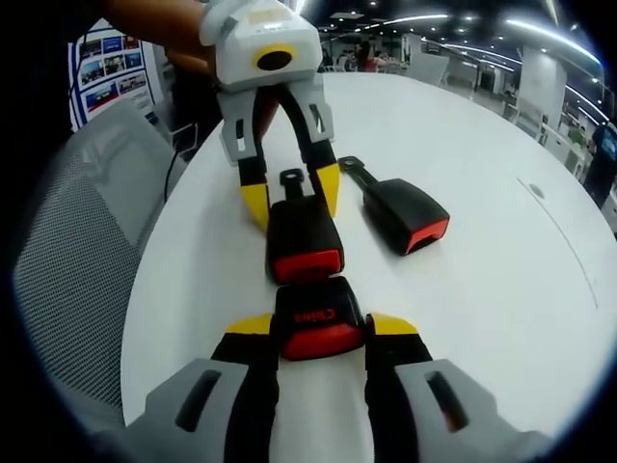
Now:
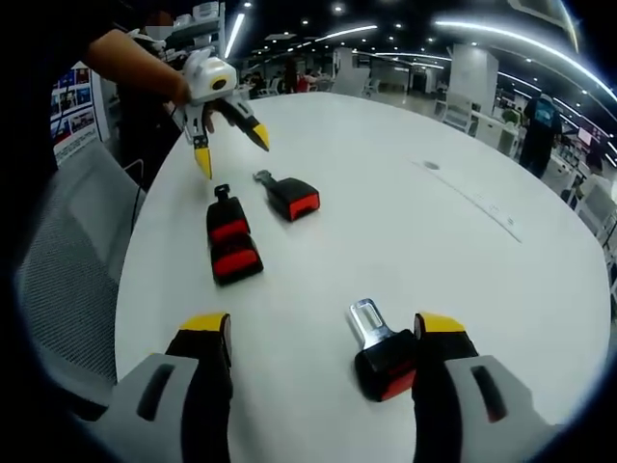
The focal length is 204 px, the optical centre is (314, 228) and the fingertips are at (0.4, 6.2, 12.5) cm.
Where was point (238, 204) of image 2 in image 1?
[326, 215]
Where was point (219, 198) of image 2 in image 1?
[287, 192]
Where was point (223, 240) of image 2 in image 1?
[297, 278]
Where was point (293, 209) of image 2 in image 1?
[414, 239]
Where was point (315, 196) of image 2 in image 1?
[445, 222]
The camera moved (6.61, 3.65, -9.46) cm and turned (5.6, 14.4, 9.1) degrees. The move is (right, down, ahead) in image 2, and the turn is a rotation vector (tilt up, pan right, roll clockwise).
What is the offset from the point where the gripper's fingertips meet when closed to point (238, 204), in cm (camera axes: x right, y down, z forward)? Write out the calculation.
In image 1: (326, 215)
Lens distortion: too large to triangulate
Depth ≈ 24.1 cm
Right of the camera ≈ -9.5 cm
Down from the camera ≈ -2.9 cm
From the fingertips = (right, down, depth) − fingertips = (-9.5, -2.9, 24.1) − (0.4, 6.2, 12.5) = (-9.9, -9.1, 11.6) cm
Would the fingertips close on that exact spot? no
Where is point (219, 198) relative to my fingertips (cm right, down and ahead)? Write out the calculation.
In image 1: (287, 192)
Lens distortion: too large to triangulate
Depth ≈ 30.1 cm
Right of the camera ≈ -15.4 cm
Down from the camera ≈ -4.8 cm
From the fingertips = (right, down, depth) − fingertips = (-15.4, -4.8, 30.1) − (0.4, 6.2, 12.5) = (-15.8, -11.0, 17.6) cm
Would the fingertips close on that exact spot? no
